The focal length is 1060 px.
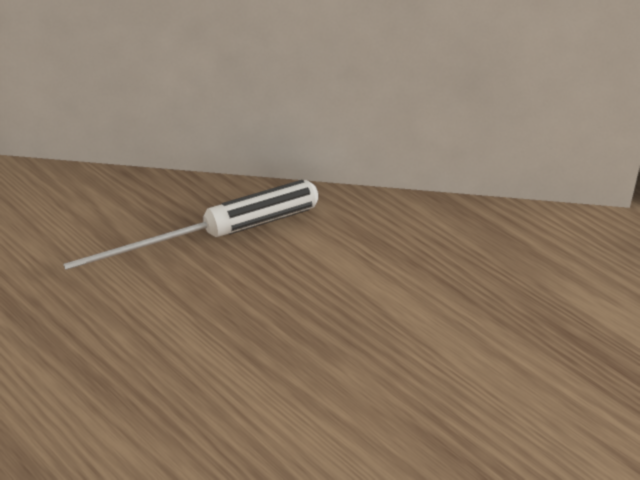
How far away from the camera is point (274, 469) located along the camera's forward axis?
0.413 m

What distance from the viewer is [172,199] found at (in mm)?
545

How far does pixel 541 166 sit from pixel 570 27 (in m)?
0.078

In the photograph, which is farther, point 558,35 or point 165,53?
point 165,53

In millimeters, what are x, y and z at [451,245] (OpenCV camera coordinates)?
(64, 3, 517)

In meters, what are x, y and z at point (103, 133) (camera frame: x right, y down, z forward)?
(-0.114, -0.056, 0.557)

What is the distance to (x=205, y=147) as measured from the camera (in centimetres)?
55.4

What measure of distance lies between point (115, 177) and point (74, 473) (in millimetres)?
194

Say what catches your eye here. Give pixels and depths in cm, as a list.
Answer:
- screwdriver [234, 216]: 51.4 cm

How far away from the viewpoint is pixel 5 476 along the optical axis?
1.345 ft

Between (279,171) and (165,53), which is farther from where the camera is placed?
(279,171)

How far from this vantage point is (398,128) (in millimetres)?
529

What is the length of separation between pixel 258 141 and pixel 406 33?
0.327 feet

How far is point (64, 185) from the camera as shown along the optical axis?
0.554m

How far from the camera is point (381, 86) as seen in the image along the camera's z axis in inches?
20.29

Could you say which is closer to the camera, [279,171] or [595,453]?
[595,453]

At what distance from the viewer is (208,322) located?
47.6cm
